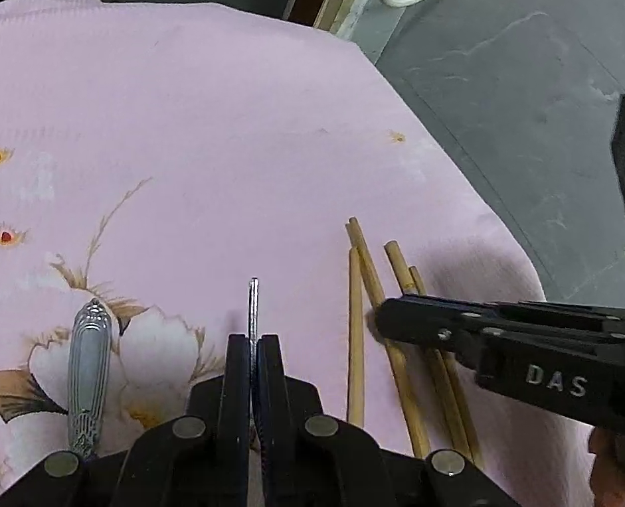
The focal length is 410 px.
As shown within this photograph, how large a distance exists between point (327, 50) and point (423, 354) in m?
0.27

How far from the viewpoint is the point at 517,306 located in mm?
182

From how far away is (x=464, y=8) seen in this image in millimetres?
597

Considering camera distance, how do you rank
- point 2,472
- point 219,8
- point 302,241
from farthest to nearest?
point 219,8 > point 302,241 > point 2,472

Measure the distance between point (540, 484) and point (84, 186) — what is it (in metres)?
0.29

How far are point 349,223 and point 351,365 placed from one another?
0.267 ft

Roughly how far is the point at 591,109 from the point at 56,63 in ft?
2.12

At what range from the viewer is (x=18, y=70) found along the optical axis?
17.6 cm

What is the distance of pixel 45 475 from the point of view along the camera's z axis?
0.06 meters

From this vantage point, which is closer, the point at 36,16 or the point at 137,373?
the point at 137,373

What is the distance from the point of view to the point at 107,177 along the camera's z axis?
175mm

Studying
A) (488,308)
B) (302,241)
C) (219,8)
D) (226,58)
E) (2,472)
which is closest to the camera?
(2,472)

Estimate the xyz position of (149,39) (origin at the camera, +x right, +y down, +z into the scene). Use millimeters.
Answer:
(-107, -148, 236)

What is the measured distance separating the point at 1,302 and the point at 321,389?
0.453 ft

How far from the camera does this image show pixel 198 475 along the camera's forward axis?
0.227 feet

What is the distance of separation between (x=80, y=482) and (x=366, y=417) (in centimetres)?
13.3

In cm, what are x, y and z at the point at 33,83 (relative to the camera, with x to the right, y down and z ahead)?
(-15.5, -9.7, 17.7)

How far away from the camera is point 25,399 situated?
11.5 cm

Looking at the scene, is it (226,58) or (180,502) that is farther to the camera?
(226,58)

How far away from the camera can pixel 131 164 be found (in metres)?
0.18

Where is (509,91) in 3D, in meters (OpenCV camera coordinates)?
(0.336, -0.261, 0.585)

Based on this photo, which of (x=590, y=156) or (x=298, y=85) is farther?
(x=590, y=156)

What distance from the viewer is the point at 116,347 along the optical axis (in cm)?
14.1
